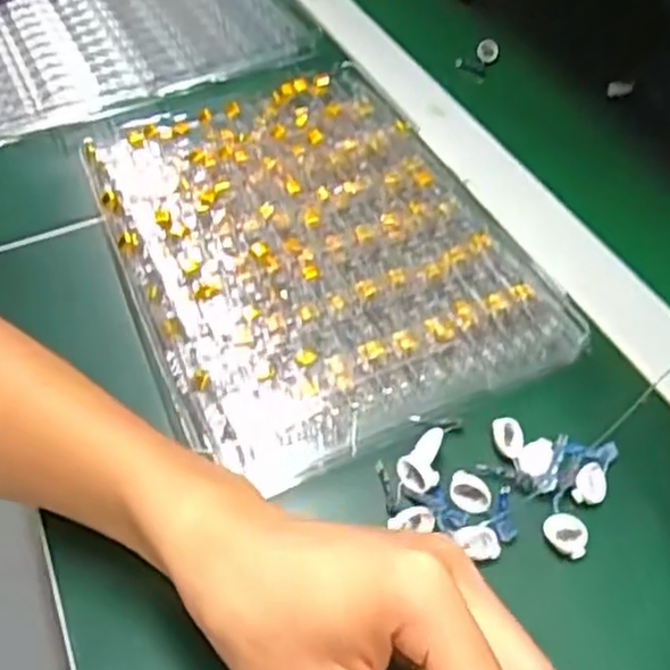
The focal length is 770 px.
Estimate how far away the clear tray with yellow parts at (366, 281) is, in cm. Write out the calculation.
Opposite edges: (183, 435), (546, 274)
Physical size ~ 22.7 cm
Size in pixels = sqrt((546 - 183)**2 + (435 - 274)**2) = 397 px
Distance = focal length * physical size / size in pixels = 770 * 22.7 / 397 = 44.0 cm
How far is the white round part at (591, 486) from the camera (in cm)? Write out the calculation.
Opposite edges: (589, 462), (589, 505)
Physical size ~ 1.9 cm
Size in pixels = 505 - 462 = 43 px
Distance = focal length * physical size / size in pixels = 770 * 1.9 / 43 = 34.0 cm
